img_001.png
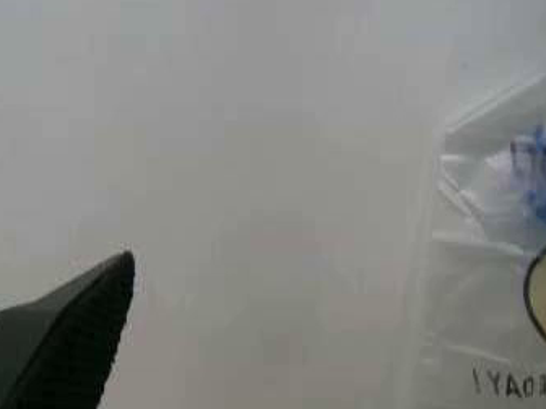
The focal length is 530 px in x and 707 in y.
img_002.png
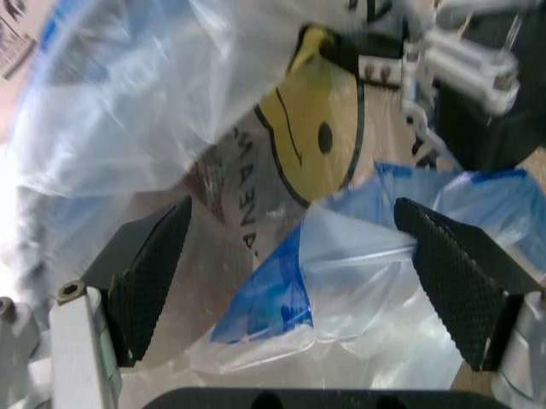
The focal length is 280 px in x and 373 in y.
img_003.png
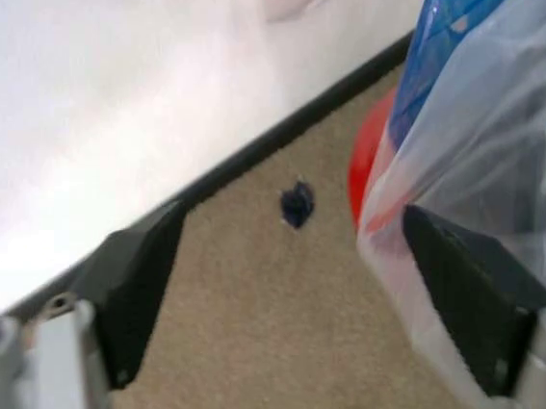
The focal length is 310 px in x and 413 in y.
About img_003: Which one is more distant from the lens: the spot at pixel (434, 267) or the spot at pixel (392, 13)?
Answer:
The spot at pixel (392, 13).
